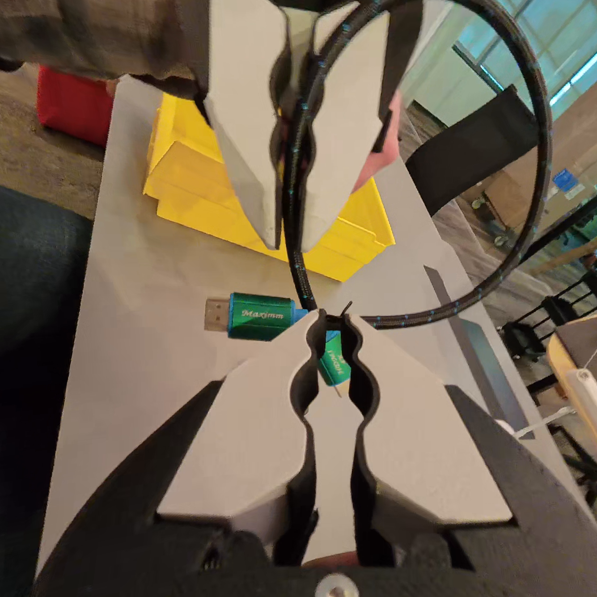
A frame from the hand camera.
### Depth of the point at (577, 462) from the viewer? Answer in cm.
The range from the camera to the point at (577, 462) is 163 cm.

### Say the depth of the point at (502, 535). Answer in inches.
Looking through the camera, the point at (502, 535) is about 2 in away.

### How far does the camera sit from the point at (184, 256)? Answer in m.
From the lens, the point at (184, 256) is about 0.43 m away.

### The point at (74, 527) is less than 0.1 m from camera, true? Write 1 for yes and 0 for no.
1

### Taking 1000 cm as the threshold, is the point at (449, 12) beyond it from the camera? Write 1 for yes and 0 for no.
0

